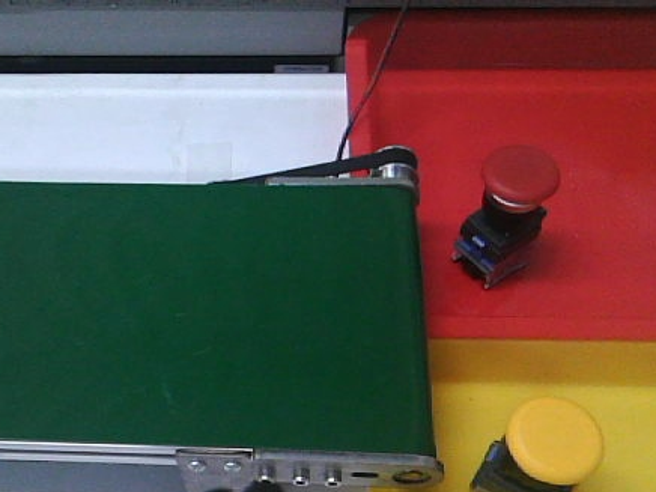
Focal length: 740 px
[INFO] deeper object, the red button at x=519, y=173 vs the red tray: the red tray
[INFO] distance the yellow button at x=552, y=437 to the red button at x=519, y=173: 6 inches
